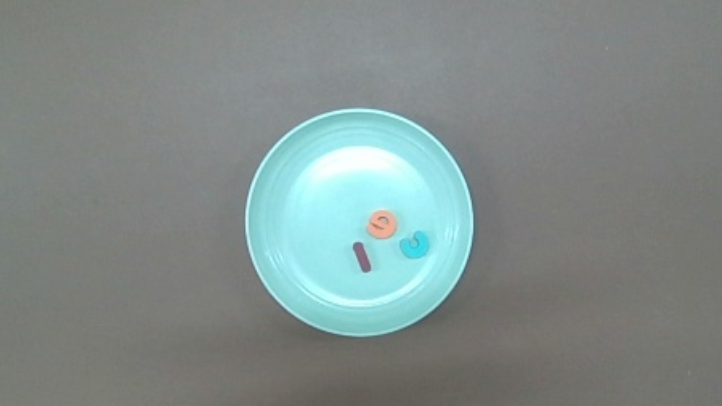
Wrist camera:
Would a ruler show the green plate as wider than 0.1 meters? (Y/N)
Y
